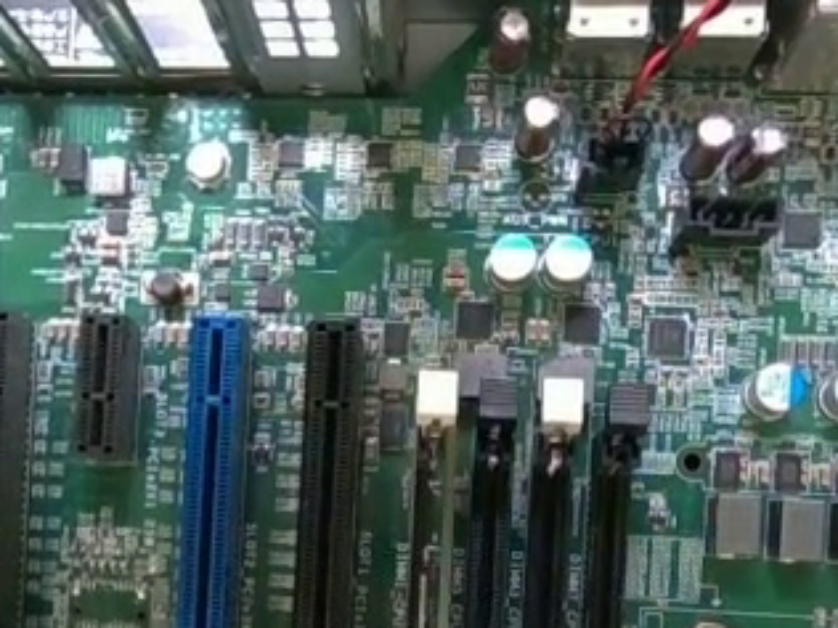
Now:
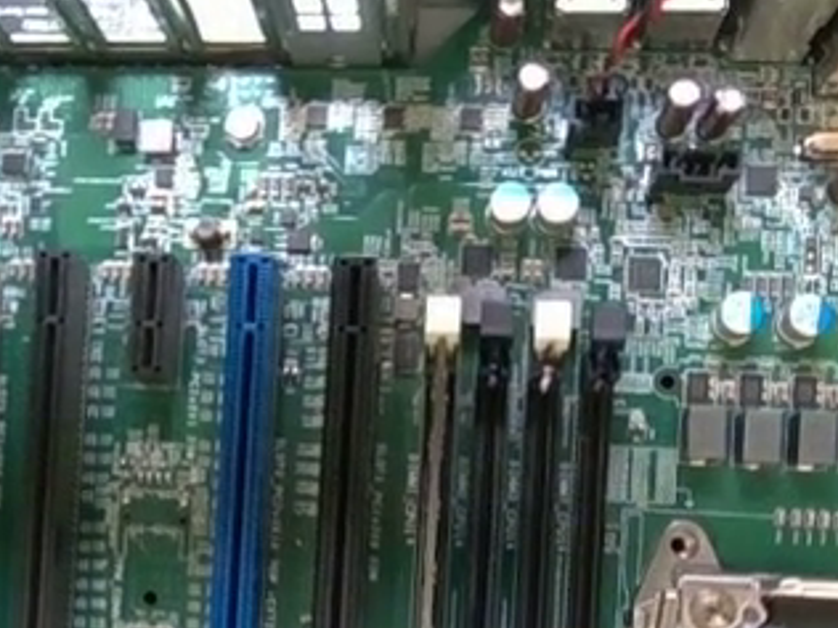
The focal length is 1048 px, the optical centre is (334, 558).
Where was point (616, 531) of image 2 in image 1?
out of view
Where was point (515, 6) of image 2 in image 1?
[519, 29]
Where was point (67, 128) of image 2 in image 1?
[7, 165]
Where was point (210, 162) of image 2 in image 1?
[170, 206]
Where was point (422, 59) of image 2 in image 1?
[413, 85]
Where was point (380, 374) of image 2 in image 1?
[364, 452]
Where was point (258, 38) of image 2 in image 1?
[222, 63]
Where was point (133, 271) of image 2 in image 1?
[82, 333]
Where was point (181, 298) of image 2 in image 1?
[137, 363]
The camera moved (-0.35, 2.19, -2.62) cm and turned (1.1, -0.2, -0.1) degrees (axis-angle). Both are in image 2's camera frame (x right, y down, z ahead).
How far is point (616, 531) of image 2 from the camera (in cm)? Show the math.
Same point in image 1: out of view, so can't triangulate
Estimated depth ≈ 20.9 cm
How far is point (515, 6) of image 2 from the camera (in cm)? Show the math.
Same point in image 1: (519, 29)
Lens distortion: small
With the camera's turn undone = (519, 29) rotated by (-1.1, 0.2, 0.1) degrees = (522, 54)
Disparity in y = 54 - 6 = 48 px
Pixels from centre = 54 - 558 = -504 px
Depth = (focal length * move down - pixels from centre * move ahead) / disparity = (1048 * 2.19 - (-504) * (-2.62)) / 48 = (2295.12 - 1320.48) / 48 = 974.64 / 48 = 20.3 cm
